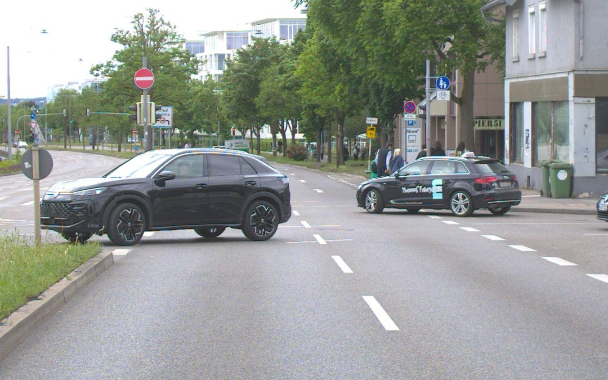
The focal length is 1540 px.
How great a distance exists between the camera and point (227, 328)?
43.2ft

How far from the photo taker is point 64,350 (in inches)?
460

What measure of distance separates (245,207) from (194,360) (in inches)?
567

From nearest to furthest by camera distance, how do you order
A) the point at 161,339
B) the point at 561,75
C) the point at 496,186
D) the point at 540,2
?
the point at 161,339 < the point at 496,186 < the point at 561,75 < the point at 540,2

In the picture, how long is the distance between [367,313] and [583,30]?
3139 cm

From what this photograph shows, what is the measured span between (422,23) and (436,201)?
2238 centimetres

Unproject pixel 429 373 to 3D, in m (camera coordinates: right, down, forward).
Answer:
(0.88, 1.28, 10.78)

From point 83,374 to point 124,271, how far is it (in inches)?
333

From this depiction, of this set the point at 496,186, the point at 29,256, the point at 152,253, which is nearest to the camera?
the point at 29,256

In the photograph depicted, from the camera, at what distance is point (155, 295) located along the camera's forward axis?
52.2 ft

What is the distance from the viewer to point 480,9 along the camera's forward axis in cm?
5798

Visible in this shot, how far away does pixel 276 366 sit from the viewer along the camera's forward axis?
11.1m

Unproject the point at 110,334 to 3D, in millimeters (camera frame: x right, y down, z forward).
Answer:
(-1601, 1191, 12740)

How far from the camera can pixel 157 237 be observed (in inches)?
972

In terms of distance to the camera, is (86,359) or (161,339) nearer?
(86,359)

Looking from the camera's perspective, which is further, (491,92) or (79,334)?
(491,92)

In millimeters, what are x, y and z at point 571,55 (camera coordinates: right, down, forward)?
(7997, -4008, 46156)

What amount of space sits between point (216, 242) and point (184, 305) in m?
10.3

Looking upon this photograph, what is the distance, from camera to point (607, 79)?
144 feet

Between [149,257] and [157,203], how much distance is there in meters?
3.24

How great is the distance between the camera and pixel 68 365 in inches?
431

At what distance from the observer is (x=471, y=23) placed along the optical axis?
6088 centimetres

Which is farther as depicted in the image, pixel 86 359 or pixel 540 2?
pixel 540 2
